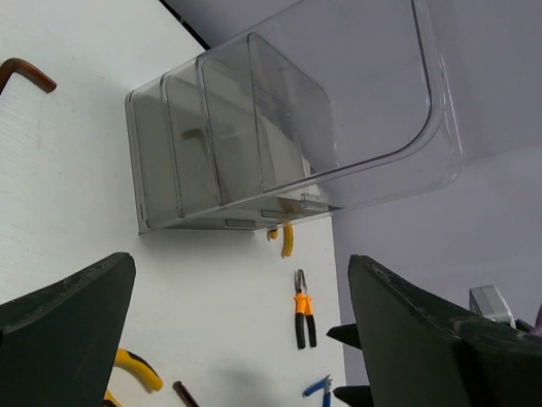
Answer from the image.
Prompt: Is the spot at x=160, y=266 at less than 20 cm from the camera?
Response: nope

Prompt: The spot at x=209, y=239 from the spot at x=426, y=13, distance? Use a full sentence.
Response: In the real scene, the spot at x=209, y=239 and the spot at x=426, y=13 are separated by 35.9 cm, point to point.

Prompt: Depth reading at the spot at x=209, y=239? Use a full sentence.
Response: The spot at x=209, y=239 sits 54.4 cm from the camera.

